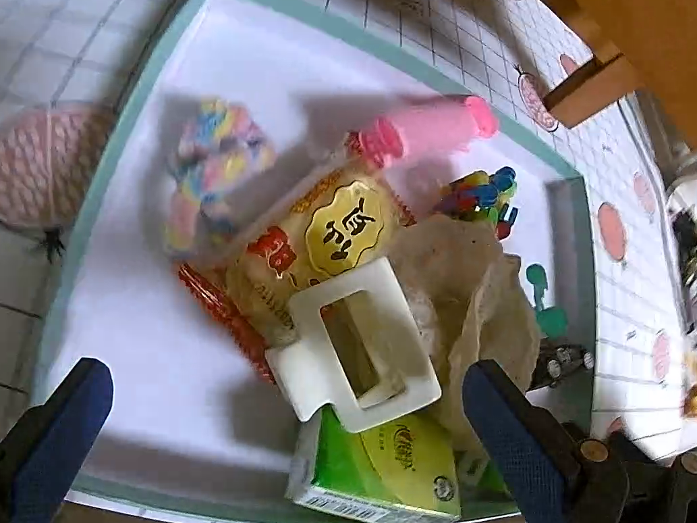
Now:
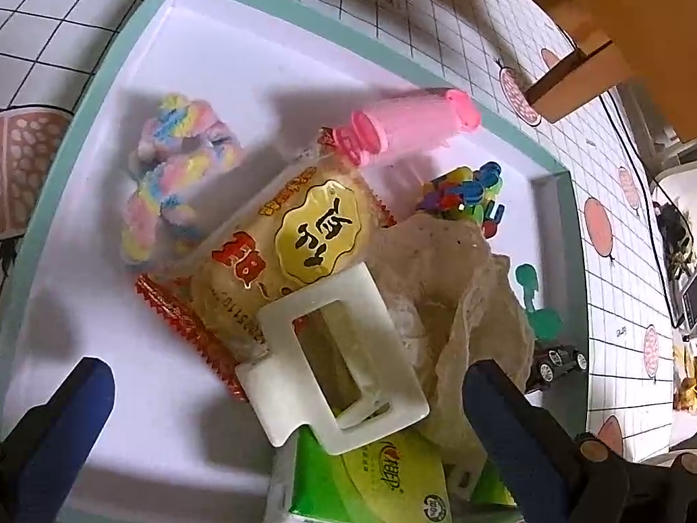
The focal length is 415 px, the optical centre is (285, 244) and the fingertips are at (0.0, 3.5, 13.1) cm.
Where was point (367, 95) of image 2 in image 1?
[390, 101]
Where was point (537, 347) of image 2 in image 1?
[545, 344]
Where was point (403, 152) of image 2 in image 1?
[424, 156]
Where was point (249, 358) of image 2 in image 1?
[278, 342]
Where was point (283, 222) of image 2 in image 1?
[312, 219]
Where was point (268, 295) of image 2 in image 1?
[298, 285]
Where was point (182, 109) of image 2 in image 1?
[221, 112]
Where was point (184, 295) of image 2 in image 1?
[220, 283]
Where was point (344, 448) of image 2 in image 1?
[363, 426]
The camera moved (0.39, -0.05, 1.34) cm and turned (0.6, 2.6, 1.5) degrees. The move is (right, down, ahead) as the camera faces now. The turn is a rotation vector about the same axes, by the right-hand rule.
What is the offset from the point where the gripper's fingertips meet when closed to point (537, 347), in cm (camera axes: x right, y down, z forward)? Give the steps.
Same point in image 1: (545, 344)
Lens distortion: too large to triangulate
Depth by eye: about 19.0 cm
Right of the camera: about 13.6 cm
Down from the camera: about 5.6 cm
From the fingertips = (right, down, depth) - fingertips = (13.6, 5.6, 19.0) - (0.0, 3.5, 13.1) = (13.6, 2.1, 5.9) cm
If I closed now, would that point be between the fingertips? no
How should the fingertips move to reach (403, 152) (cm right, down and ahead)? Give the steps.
Same point in image 1: (424, 156)
Lens distortion: small
Corrected for the turn = (424, 156) rotated by (-0.6, -2.6, -1.5) degrees = (401, 158)
Disparity in y = 158 - 152 = 6 px, too small to triangulate
Depth by eye: about 18.9 cm
Right of the camera: about 5.6 cm
Down from the camera: about -4.4 cm
From the fingertips = (right, down, depth) - fingertips = (5.6, -4.4, 18.9) - (0.0, 3.5, 13.1) = (5.6, -7.9, 5.8) cm
If I closed now, would that point be between the fingertips? no
